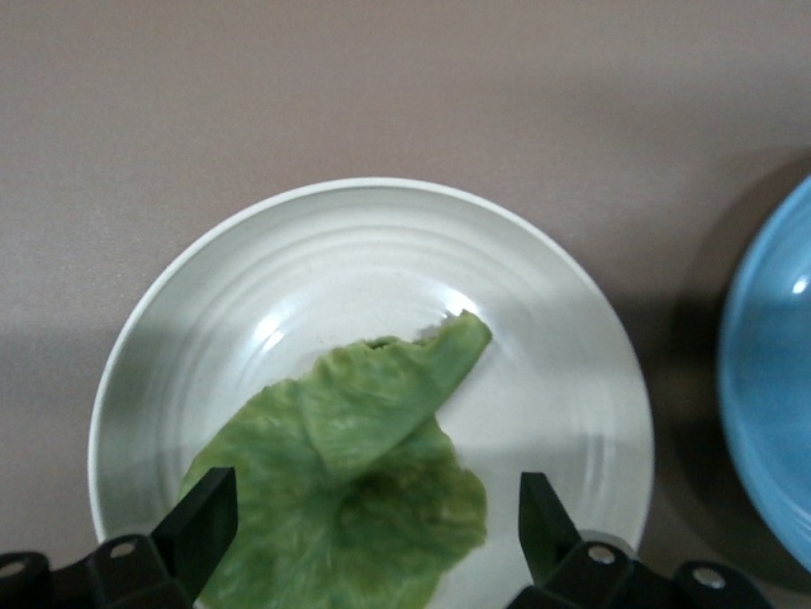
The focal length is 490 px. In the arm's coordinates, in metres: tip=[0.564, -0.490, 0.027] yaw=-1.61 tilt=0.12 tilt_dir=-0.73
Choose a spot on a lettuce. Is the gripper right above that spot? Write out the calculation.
Lettuce: pixel (344, 482)
Spot straight below the gripper: (378, 480)
Gap right in the picture ≈ -0.012 m
Gap up in the picture ≈ 0.000 m
Picture right, in the arm's axes = (cos(yaw), sin(yaw)) = (cos(-1.61), sin(-1.61)) = (-0.039, -0.999)
Picture up, in the arm's axes = (-sin(yaw), cos(yaw)) = (0.999, -0.039)
Move = gap right × picture right + gap up × picture up = -0.012 × (-0.039, -0.999) + 0.000 × (0.999, -0.039) = (0.000, 0.012) m
New position = tip + move = (0.564, -0.490) + (0.000, 0.012) = (0.564, -0.478) m
Length of the move = √(0.000² + 0.012²) = 0.012 m
Lined up (within 0.02 m)? 0.012 < 0.02, so yes
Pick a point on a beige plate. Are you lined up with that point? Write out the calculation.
Beige plate: pixel (532, 330)
Spot straight below the gripper: (378, 480)
Gap right in the picture ≈ 0.058 m
Gap up in the picture ≈ 0.053 m
Picture right, in the arm's axes = (cos(yaw), sin(yaw)) = (cos(-1.61), sin(-1.61)) = (-0.039, -0.999)
Picture up, in the arm's axes = (-sin(yaw), cos(yaw)) = (0.999, -0.039)
Move = gap right × picture right + gap up × picture up = 0.058 × (-0.039, -0.999) + 0.053 × (0.999, -0.039) = (0.051, -0.060) m
New position = tip + move = (0.564, -0.490) + (0.051, -0.060) = (0.615, -0.550) m
Length of the move = √(0.051² + (-0.060)²) = 0.079 m
Lined up (within 0.02 m)? 0.079 ≥ 0.02, so no
